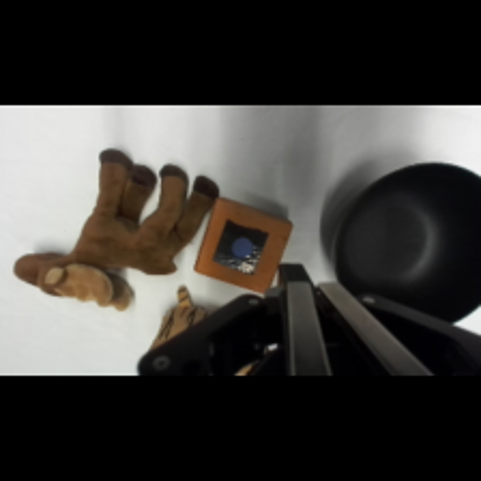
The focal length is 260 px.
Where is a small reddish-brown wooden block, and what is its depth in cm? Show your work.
Pixel: (235, 228)
Opposite edges: (231, 281), (256, 208)
Span in pixels = sqrt((256 - 231)^2 + (281 - 208)^2) = 77 px
Physical span: about 9.0 cm
Depth = focal length * physical span / span in pixels = 260 * 9.0 / 77 = 30.4 cm
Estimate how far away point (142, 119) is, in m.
0.31
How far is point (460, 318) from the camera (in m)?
0.30
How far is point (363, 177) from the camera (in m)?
0.32
